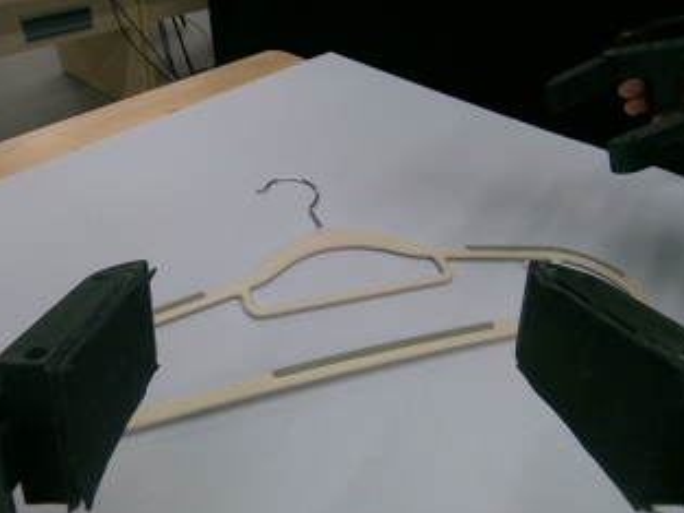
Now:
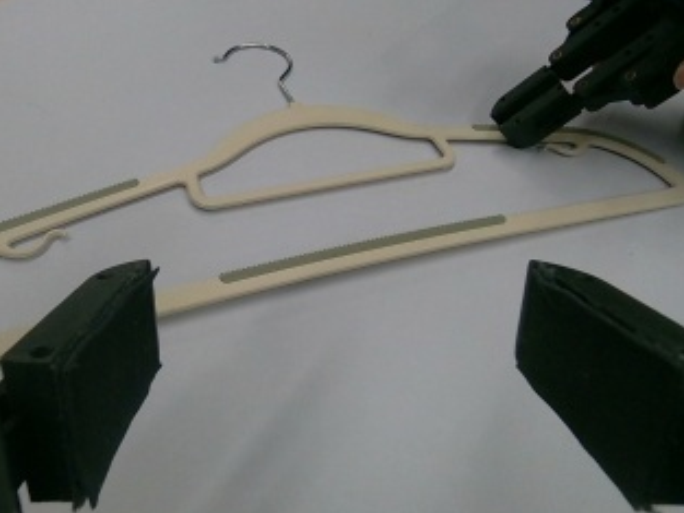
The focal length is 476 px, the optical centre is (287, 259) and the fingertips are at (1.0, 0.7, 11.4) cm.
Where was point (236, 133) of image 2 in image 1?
[278, 253]
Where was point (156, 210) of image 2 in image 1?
[218, 317]
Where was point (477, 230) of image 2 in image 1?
[471, 334]
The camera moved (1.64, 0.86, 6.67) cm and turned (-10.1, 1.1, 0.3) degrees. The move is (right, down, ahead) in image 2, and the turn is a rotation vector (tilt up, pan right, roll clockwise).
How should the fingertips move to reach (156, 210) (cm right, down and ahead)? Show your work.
In image 1: (218, 317)
Lens distortion: small
Corrected for the turn = (218, 317) rotated by (10.1, -1.1, -0.3) degrees = (209, 233)
Disparity in x = 209 - 156 = 53 px
Pixels from centre = 209 - 287 = -78 px
Depth = (focal length * move right - pixels from centre * move ahead) / disparity = (476 * 1.64 - (-78) * 6.67) / 53 = (780.64 - (-520.26)) / 53 = 1300.9 / 53 = 24.5 cm
Right of the camera = (x - centre x) * depth / focal length = (156 - 287) * 24.5 / 476 = -6.7 cm
Down from the camera = (y - centre y) * depth / focal length = (210 - 259) * 24.5 / 476 = -2.5 cm
Offset = (right, down, depth) - fingertips = (-6.7, -2.5, 24.5) - (1.0, 0.7, 11.4) = (-7.7, -3.2, 13.1) cm
Between the fingers? no
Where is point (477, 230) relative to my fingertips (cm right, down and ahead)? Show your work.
In image 1: (471, 334)
Lens distortion: small, but the parallax is too slight for a reliable depth
Depth by eye ~ 24.2 cm
Right of the camera = (x - centre x) * depth / focal length = (477 - 287) * 24.2 / 476 = 9.7 cm
Down from the camera = (y - centre y) * depth / focal length = (230 - 259) * 24.2 / 476 = -1.5 cm
Offset = (right, down, depth) - fingertips = (9.7, -1.5, 24.2) - (1.0, 0.7, 11.4) = (8.7, -2.2, 12.8) cm
Between the fingers? no
